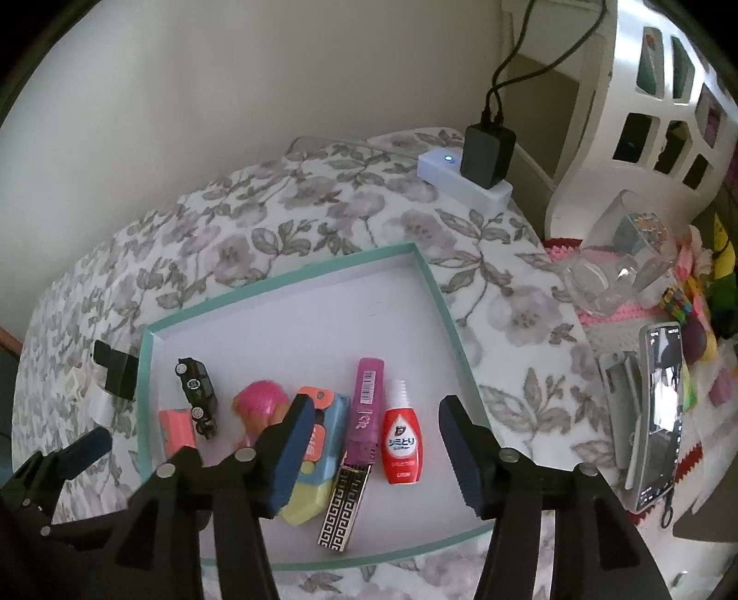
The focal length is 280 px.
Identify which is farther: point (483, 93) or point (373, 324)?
point (483, 93)

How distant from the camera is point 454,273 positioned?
254mm

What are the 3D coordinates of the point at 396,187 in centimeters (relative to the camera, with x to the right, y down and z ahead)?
(2.8, -16.8, 31.7)

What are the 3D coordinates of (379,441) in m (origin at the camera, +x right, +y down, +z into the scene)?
(0.004, 0.079, 0.181)

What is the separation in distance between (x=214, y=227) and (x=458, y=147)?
0.37 metres

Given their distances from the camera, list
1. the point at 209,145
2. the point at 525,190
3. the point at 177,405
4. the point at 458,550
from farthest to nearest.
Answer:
the point at 209,145 > the point at 525,190 > the point at 177,405 > the point at 458,550

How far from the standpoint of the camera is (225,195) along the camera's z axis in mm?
358

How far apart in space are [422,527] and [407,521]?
1.2cm

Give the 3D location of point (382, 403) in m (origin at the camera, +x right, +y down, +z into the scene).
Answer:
(0.006, 0.058, 0.204)

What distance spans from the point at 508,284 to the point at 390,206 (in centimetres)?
15.5

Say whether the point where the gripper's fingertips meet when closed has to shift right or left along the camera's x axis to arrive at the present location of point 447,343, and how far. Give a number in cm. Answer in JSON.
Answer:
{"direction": "right", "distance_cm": 5.6}

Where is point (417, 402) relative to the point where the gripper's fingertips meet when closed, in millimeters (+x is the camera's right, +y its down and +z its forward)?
(31, 21, 75)

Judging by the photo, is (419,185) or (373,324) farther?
(419,185)

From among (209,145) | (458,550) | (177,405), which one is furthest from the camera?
(209,145)

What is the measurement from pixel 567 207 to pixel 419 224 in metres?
0.17

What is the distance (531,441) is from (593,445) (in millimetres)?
66

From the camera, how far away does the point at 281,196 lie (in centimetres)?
33.2

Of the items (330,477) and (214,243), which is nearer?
(330,477)

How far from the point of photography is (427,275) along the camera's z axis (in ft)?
0.75

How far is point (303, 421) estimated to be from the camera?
0.322 feet

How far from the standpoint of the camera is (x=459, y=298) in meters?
0.24

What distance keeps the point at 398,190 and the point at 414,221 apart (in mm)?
59

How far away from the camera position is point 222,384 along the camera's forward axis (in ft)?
0.74

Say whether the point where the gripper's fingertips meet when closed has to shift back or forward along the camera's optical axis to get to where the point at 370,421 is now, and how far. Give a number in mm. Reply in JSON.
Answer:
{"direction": "forward", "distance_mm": 51}

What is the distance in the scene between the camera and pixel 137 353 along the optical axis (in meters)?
0.25

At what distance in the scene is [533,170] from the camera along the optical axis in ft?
1.05

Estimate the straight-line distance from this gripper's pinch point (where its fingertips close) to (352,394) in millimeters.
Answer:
86
